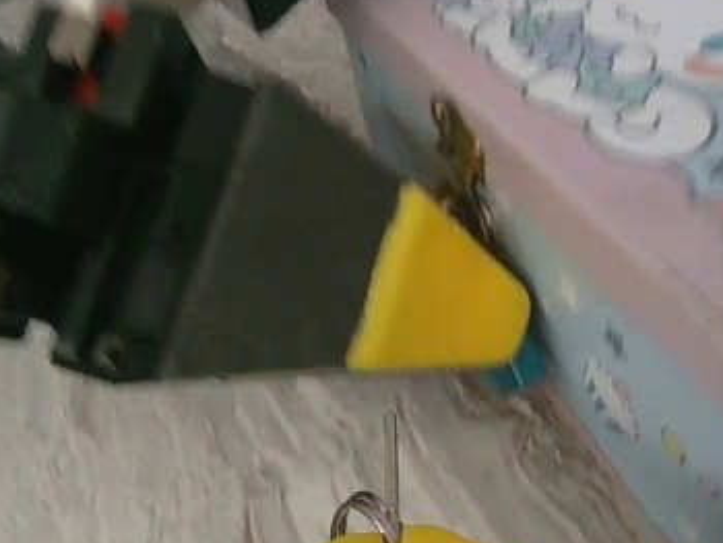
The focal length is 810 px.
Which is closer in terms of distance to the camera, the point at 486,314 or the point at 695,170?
the point at 695,170

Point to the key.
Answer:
[389, 463]

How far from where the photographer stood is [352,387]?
0.821 ft

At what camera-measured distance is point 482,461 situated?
21.8 centimetres

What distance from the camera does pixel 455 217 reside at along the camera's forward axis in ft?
0.599

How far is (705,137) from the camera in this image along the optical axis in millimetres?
132

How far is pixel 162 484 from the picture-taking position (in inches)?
10.14

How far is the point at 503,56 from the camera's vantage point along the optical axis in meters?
0.159

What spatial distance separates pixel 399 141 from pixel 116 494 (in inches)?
5.82

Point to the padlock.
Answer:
(517, 368)

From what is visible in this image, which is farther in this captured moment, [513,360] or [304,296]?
[513,360]

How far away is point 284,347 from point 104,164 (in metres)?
0.045

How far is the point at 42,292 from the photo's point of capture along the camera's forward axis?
14.8 centimetres

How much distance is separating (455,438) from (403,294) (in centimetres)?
9.3

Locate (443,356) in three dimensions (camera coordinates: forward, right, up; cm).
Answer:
(15.2, 1.5, -1.6)

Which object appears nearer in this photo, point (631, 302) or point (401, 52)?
point (631, 302)

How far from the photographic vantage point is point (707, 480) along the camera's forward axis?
0.134 meters

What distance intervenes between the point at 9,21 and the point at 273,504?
1.481ft

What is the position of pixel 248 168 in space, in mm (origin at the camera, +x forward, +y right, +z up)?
(147, -20, 19)
